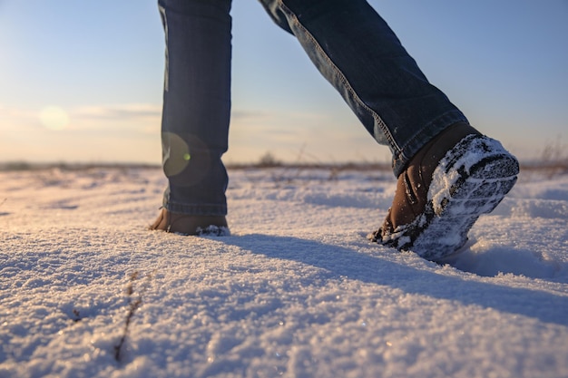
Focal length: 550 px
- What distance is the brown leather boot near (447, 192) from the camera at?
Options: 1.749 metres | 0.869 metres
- 0.869 metres
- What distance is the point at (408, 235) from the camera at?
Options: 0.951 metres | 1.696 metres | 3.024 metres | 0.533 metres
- 0.951 metres
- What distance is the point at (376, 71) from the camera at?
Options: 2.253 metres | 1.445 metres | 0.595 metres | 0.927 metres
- 0.927 metres
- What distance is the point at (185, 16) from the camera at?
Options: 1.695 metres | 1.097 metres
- 1.097 metres
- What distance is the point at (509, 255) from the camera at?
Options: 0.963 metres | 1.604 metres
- 0.963 metres
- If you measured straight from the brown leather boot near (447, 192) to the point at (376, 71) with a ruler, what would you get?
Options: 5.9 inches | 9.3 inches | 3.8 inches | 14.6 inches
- 9.3 inches
